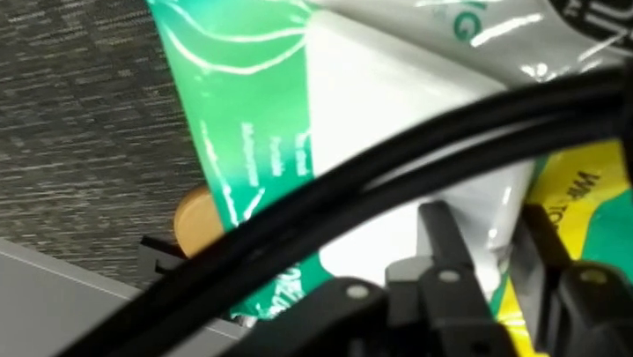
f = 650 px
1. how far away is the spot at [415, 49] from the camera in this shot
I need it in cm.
Seen from the camera, the spot at [415, 49] lies at a depth of 13.3 cm.
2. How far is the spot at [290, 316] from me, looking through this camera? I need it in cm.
The distance from the camera to the spot at [290, 316] is 11.5 cm.
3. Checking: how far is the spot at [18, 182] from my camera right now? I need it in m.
The spot at [18, 182] sits 2.148 m from the camera.
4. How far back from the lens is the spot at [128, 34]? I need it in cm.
The z-distance from the camera to the spot at [128, 34] is 151.8 cm.
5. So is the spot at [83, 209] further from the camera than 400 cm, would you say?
No
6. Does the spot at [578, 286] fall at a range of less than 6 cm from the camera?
No
